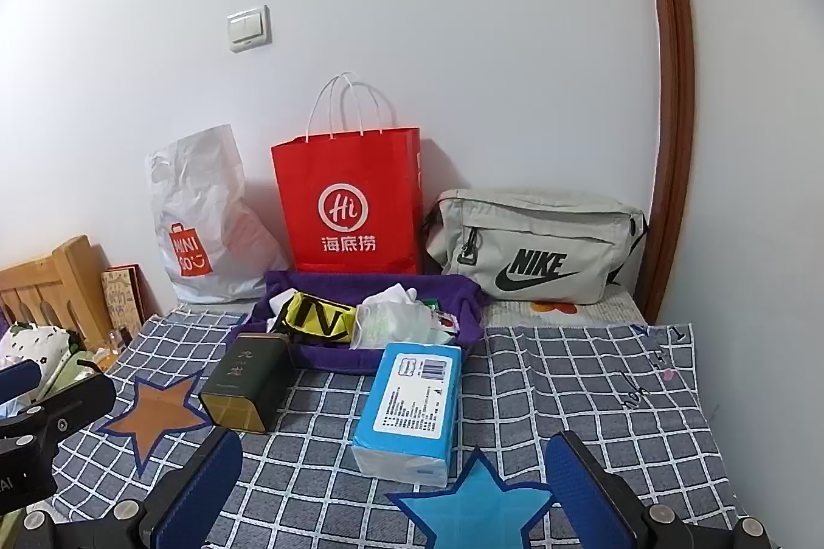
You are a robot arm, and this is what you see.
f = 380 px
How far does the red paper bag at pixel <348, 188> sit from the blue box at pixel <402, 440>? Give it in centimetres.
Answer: Estimated: 41.1 cm.
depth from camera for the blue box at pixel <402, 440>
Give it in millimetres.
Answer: Depth: 331 mm.
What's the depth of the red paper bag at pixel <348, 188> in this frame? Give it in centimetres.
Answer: About 56.9 cm from the camera.
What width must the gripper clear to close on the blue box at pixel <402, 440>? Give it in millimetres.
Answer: I'd say 90 mm.
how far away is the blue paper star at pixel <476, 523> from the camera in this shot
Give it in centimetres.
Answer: Somewhere near 30.5 cm.
